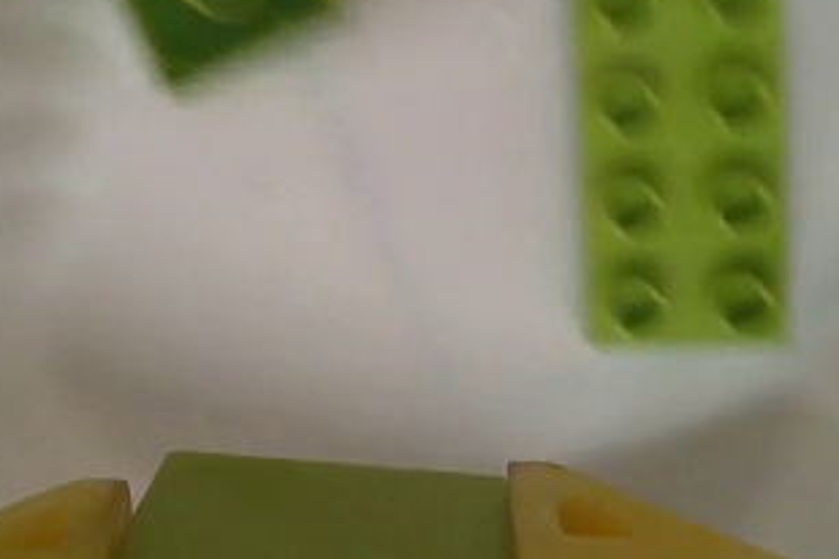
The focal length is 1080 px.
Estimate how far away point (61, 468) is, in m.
0.21
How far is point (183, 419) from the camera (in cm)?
20.3
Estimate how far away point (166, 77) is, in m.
0.17
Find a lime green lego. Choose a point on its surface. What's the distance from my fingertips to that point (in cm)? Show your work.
Where the fingertips would meet: pixel (307, 540), depth ~ 9.3 cm
Lime green lego: pixel (680, 31), depth ~ 16.7 cm
Ahead = object depth - fingertip depth = 16.7 - 9.3 = 7.4 cm
Right of the fingertips ~ 6.0 cm
Down from the fingertips ~ -5.2 cm
Straight-line distance = sqrt(ahead**2 + right**2 + down**2) = sqrt(7.4**2 + 6.0**2 + (-5.2)**2) = 10.9 cm
